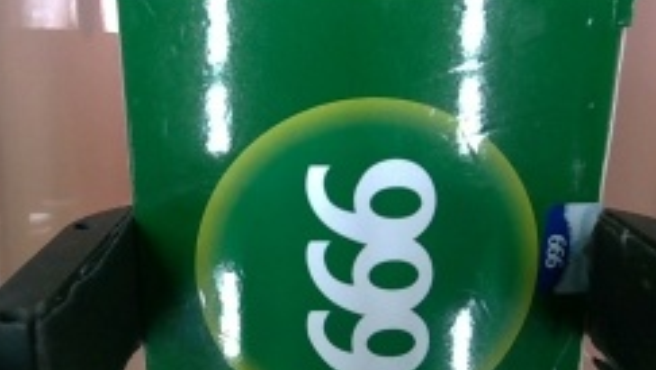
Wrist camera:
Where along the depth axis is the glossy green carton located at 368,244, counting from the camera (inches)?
About 3.5 inches.
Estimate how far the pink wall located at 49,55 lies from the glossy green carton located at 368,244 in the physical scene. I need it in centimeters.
They're about 19.5 centimeters apart.
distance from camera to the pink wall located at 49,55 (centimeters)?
23.3 centimeters.
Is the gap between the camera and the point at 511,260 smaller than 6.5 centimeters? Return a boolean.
False
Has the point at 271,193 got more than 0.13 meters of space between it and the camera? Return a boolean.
False
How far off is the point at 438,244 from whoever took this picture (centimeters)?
Around 8.9 centimeters.
